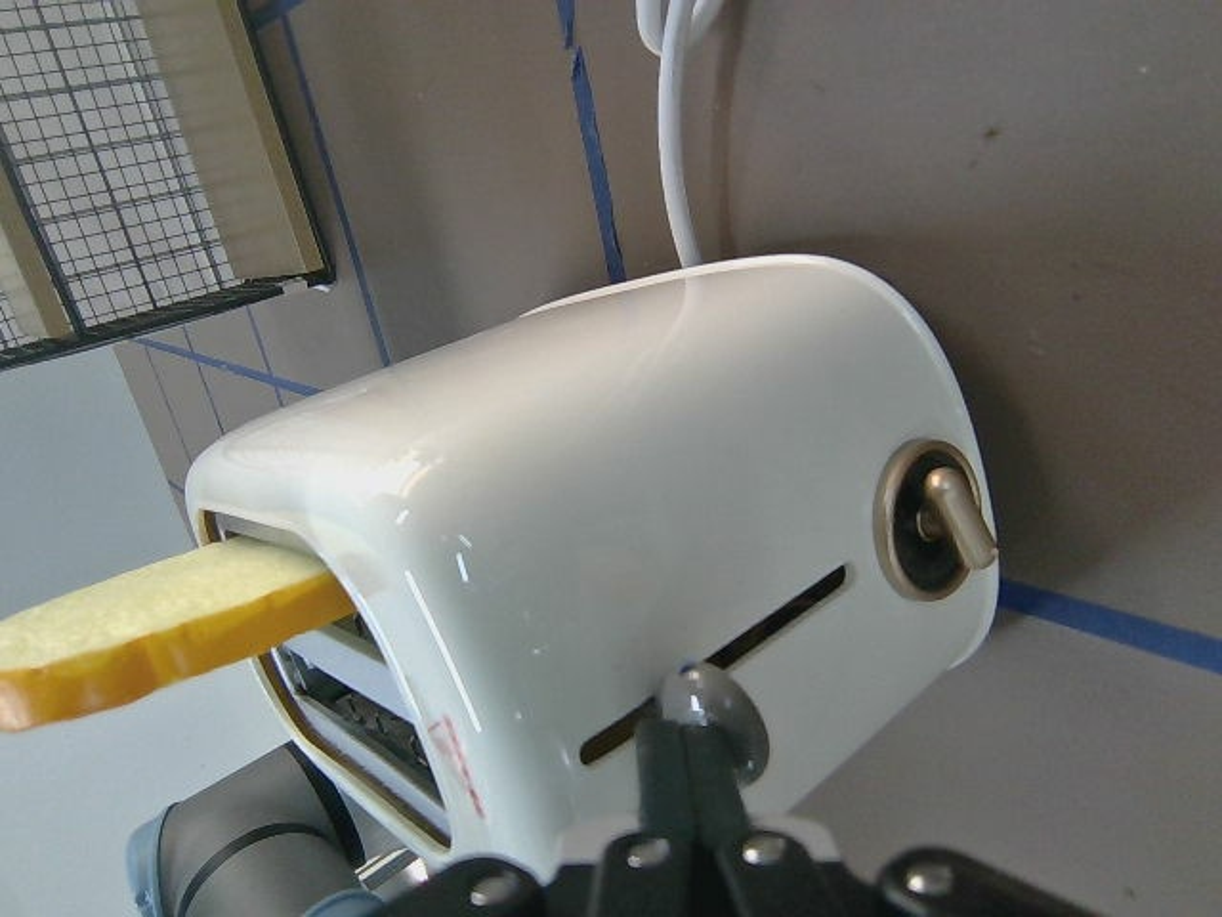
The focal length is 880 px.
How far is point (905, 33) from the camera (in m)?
0.218
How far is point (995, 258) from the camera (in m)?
0.223
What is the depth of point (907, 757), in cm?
31.8
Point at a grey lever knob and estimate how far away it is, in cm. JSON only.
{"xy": [951, 514], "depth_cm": 20.4}
